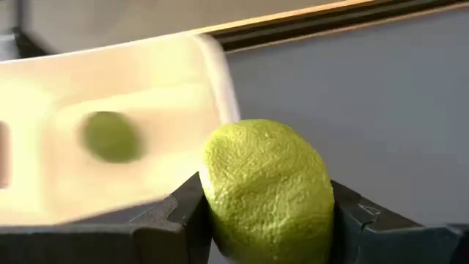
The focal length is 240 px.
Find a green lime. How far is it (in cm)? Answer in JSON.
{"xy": [266, 180], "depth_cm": 7.0}
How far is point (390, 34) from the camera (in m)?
0.345
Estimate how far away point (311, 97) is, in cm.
30.9
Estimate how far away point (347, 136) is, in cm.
29.7
